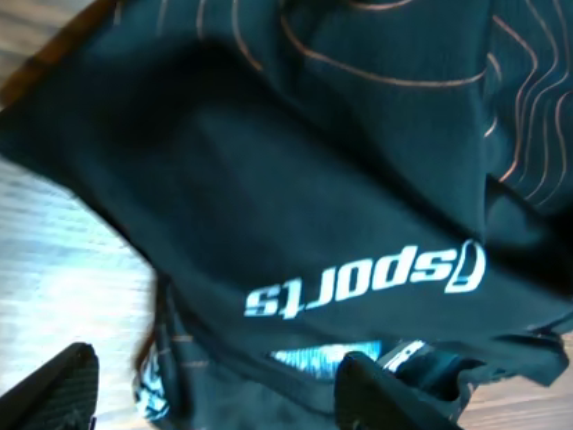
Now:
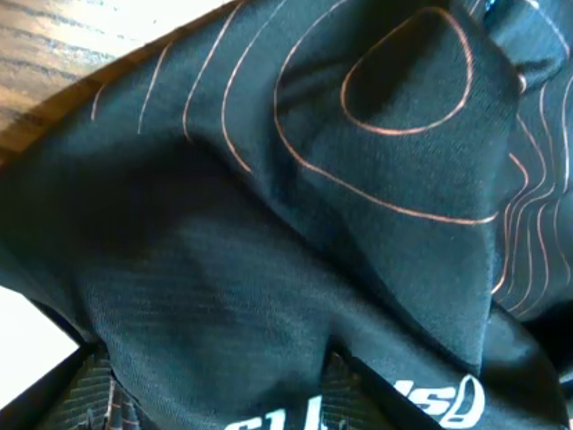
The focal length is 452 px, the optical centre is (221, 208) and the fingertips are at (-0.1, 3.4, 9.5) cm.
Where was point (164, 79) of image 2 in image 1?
out of view
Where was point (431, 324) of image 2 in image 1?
[430, 191]
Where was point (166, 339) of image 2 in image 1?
[189, 217]
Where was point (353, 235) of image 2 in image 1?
[356, 116]
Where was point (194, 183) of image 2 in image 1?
[209, 78]
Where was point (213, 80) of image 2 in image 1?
out of view
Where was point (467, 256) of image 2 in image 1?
[458, 117]
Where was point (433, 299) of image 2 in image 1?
[431, 167]
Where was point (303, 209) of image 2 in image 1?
[311, 100]
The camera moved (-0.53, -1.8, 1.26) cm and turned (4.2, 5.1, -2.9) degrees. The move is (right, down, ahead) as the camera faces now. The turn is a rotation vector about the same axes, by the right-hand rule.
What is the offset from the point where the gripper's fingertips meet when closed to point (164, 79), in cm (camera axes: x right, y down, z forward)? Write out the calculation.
Same point in image 1: out of view, so can't triangulate
Estimated depth ≈ 9.3 cm
Right of the camera = (x - centre x) * depth / focal length = (164 - 221) * 9.3 / 452 = -1.2 cm
Down from the camera = (y - centre y) * depth / focal length = (79 - 208) * 9.3 / 452 = -2.7 cm
From the fingertips = (right, down, depth) - fingertips = (-1.2, -2.7, 9.3) - (-0.1, 3.4, 9.5) = (-1.1, -6.1, -0.2) cm
Between the fingers? no
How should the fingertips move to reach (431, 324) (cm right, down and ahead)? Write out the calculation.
Same point in image 1: (430, 191)
Lens distortion: small
Without the rotation = (430, 191) rotated by (-4.2, -5.1, 2.9) degrees = (383, 233)
Shift in y = 233 - 324 = -91 px
Pixels from centre = 233 - 208 = 25 px
Depth = (focal length * move down - pixels from centre * move ahead) / shift = (452 * (-1.8) - 25 * 1.26) / (-91) = (-813.6 - 31.5) / (-91) = -845.1 / (-91) = 9.3 cm
Right of the camera = (x - centre x) * depth / focal length = (431 - 221) * 9.3 / 452 = 4.3 cm
Down from the camera = (y - centre y) * depth / focal length = (324 - 208) * 9.3 / 452 = 2.4 cm
From the fingertips = (right, down, depth) - fingertips = (4.3, 2.4, 9.3) - (-0.1, 3.4, 9.5) = (4.4, -1.0, -0.2) cm
Between the fingers? maybe
